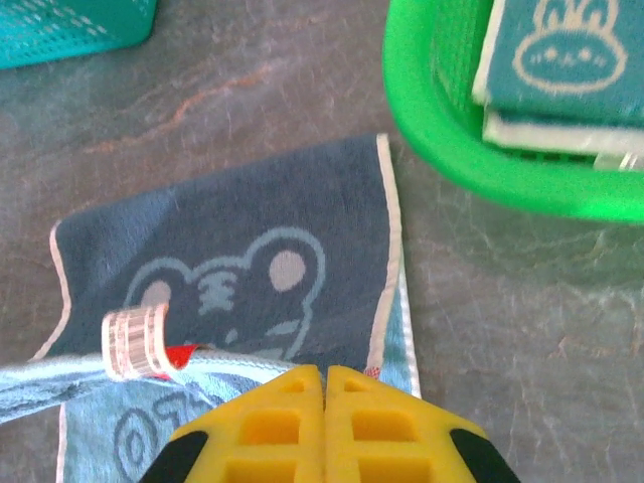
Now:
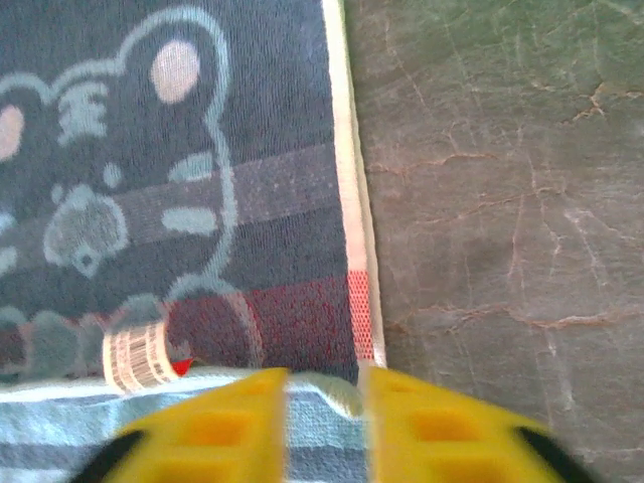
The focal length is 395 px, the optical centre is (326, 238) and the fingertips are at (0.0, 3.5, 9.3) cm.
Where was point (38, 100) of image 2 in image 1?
[182, 279]
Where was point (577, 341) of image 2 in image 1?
out of view
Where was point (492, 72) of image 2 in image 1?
[497, 317]
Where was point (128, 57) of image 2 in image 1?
[253, 257]
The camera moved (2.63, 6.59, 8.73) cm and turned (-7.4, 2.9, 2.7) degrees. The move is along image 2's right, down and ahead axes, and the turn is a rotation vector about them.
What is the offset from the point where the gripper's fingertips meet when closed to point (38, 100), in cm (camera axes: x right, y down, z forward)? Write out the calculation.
Same point in image 1: (182, 279)
Lens distortion: small
With the camera's turn undone = (182, 279) rotated by (7.4, -2.9, -2.7) degrees = (161, 235)
Shift in y = 235 - 100 = 135 px
Pixels from centre = 235 - 238 = -3 px
Depth = (focal length × move down - pixels from centre × move ahead) / shift = (395 × 6.59 - (-3) × 8.73) / 135 = (2603.05 - (-26.19)) / 135 = 2629.24 / 135 = 19.5 cm
Right of the camera ≈ -14.4 cm
Down from the camera ≈ -6.9 cm
From the fingertips = (right, down, depth) - fingertips = (-14.4, -6.9, 19.5) - (0.0, 3.5, 9.3) = (-14.4, -10.4, 10.2) cm
Between the fingers? no
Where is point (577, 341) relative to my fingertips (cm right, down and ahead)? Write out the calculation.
Same point in image 1: out of view, so can't triangulate
Estimated depth ≈ 11.7 cm
Right of the camera = (x - centre x) × depth / focal length = (577 - 326) × 11.7 / 395 = 7.4 cm
Down from the camera = (y - centre y) × depth / focal length = (341 - 238) × 11.7 / 395 = 3.1 cm
From the fingertips = (right, down, depth) - fingertips = (7.4, 3.1, 11.7) - (0.0, 3.5, 9.3) = (7.4, -0.4, 2.4) cm
Between the fingers? no
